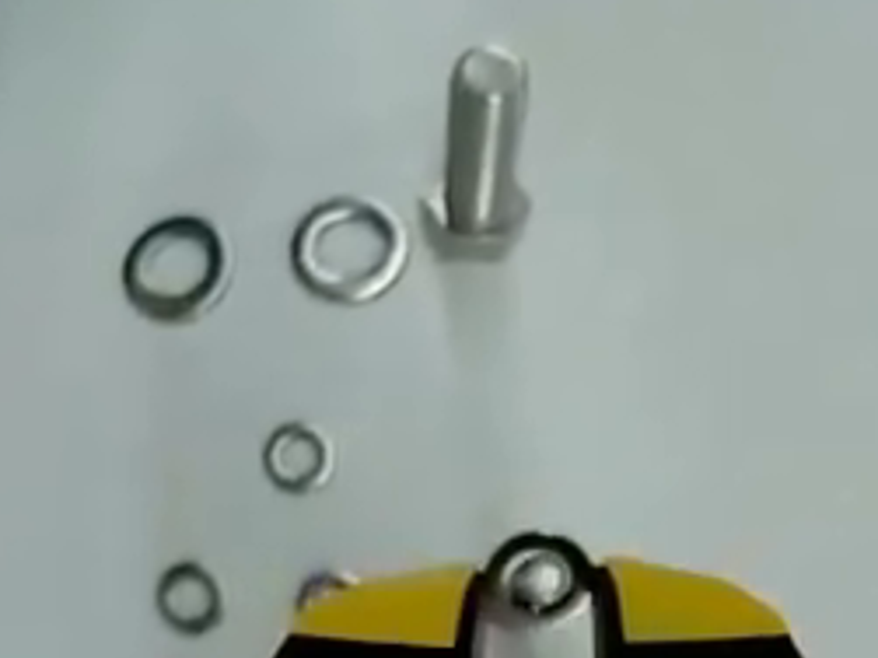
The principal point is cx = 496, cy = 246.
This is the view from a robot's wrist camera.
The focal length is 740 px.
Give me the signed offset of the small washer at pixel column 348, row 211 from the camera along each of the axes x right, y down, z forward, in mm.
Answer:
(-51, -9, 229)
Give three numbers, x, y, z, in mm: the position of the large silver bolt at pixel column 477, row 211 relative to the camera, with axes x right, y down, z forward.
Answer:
(-9, -8, 212)
